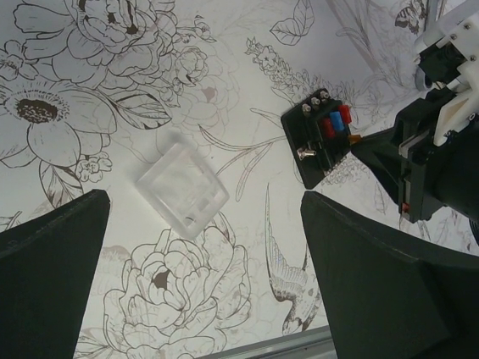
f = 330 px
(1) What depth would a depth sensor at the camera report for the blue fuse? Report lengths in cm. Number only.
Solution: 32.2
(2) Is the blue fuse to your left, gripper-wise? (Y/N)
Solution: N
